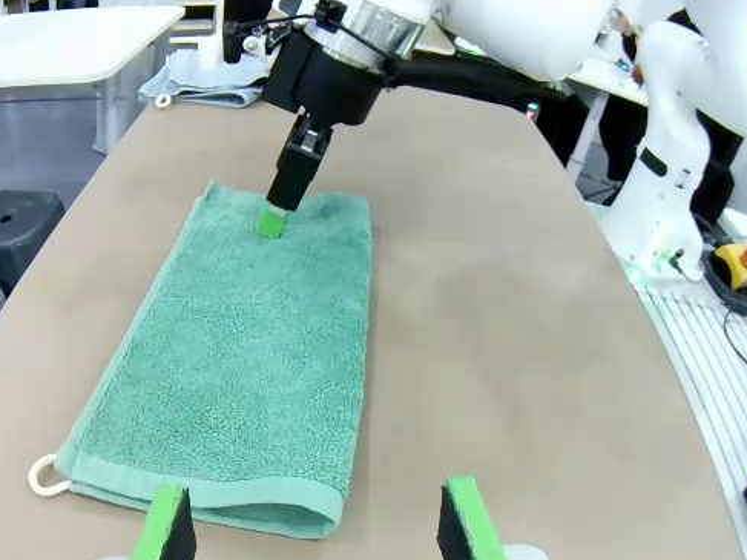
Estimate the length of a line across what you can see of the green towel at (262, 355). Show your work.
Actual size: about 17.7 cm
Opposite edges: (127, 332), (362, 373)
Apparent size = sqrt((362 - 127)^2 + (373 - 332)^2) = 239 px
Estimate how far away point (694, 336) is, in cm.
73.0
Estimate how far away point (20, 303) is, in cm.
41.4
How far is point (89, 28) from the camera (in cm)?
102.6
